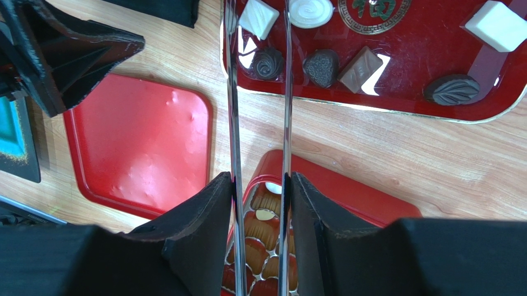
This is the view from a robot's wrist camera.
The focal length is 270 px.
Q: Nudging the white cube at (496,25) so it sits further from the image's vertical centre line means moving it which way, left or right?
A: right
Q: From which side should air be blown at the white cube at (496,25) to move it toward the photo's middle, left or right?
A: right
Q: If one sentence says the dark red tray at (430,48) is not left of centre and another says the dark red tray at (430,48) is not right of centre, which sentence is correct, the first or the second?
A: the first
